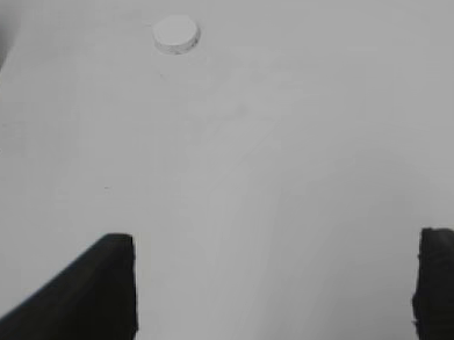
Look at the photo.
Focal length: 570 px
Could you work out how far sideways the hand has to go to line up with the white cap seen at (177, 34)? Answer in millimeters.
left by 80mm

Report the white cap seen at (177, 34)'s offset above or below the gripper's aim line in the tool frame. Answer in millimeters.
down by 36mm

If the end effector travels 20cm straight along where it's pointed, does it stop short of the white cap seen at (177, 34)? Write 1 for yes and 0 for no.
1

